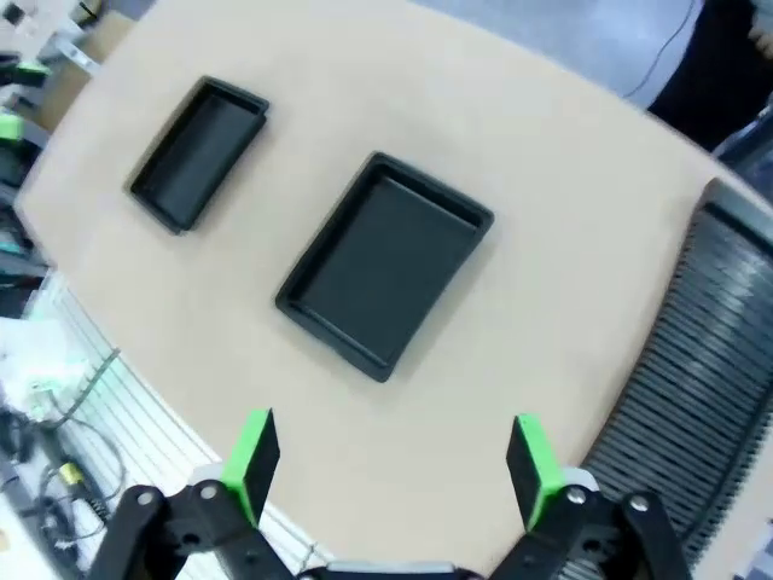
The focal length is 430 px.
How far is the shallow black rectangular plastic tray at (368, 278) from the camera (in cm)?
41.0
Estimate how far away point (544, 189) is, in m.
0.414
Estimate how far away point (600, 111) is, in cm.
41.3
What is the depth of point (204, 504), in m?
0.088
